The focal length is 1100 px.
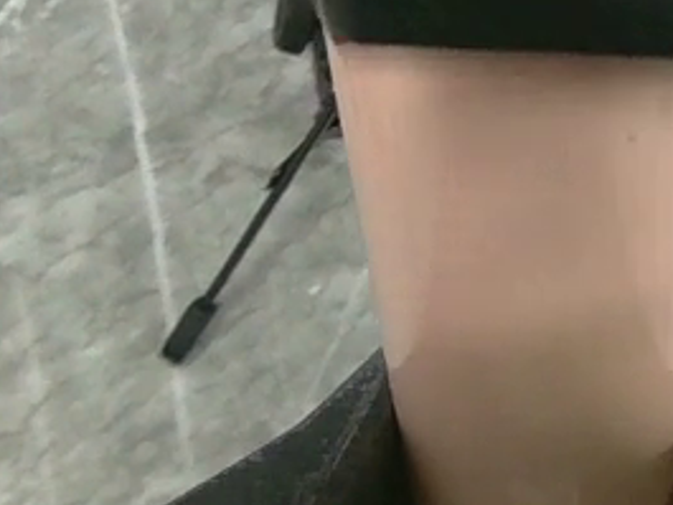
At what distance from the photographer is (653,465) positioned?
107 mm

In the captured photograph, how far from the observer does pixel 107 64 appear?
407 mm

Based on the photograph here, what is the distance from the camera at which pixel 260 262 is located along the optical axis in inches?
15.48

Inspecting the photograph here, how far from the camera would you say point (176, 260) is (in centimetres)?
38.6

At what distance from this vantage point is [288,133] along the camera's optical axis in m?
0.415

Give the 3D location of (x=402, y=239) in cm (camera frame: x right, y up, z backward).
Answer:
(0.6, 0.1, -9.3)

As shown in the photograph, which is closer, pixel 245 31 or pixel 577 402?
pixel 577 402

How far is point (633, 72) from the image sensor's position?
7.9 centimetres

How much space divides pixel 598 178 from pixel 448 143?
0.039 ft

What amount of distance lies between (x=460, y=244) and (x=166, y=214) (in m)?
0.310

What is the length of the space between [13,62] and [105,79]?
0.028 meters

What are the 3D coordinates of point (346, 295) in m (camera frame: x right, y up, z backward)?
(0.005, -0.015, -0.397)

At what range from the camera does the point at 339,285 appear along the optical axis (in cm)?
39.7

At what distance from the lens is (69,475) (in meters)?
0.352

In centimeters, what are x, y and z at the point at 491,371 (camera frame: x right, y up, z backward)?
(1.4, -1.1, -9.8)

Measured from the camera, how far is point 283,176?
401 millimetres

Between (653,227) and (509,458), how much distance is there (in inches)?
1.14

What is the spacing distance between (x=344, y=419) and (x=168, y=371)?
0.260 metres

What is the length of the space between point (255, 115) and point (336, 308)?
0.078m
